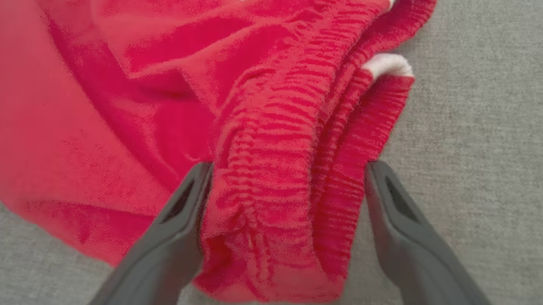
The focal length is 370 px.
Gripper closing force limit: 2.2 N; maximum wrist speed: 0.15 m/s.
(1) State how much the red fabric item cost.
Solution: I can't tell its price from the photo.
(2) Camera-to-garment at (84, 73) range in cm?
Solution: 14.7 centimeters
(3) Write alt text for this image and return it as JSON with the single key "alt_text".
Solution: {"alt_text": "Two dark gripper fingers around the gathered band of a red cloth item on a grey woven surface"}
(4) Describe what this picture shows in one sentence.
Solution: A piece of soft red fabric with a gathered, stitched band and a bit of white at its edge lies on a grey woven surface, with two dark gripper fingers on either side of the band.
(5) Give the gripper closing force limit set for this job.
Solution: 2.2 N
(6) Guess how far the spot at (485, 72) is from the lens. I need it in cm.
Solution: 12.6 centimeters
